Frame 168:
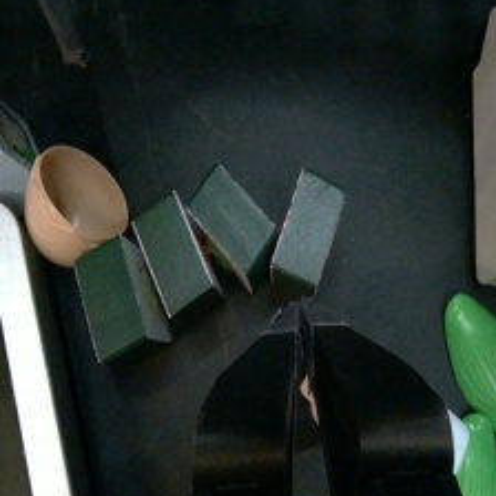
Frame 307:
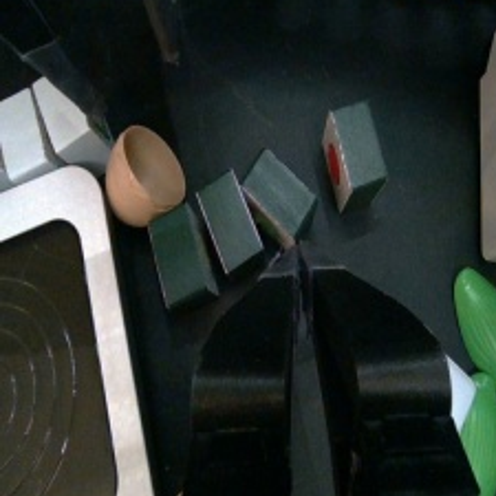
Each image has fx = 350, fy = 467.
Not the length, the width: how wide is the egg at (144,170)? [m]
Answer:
0.042
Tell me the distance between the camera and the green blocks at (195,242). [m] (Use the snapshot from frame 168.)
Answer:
0.146
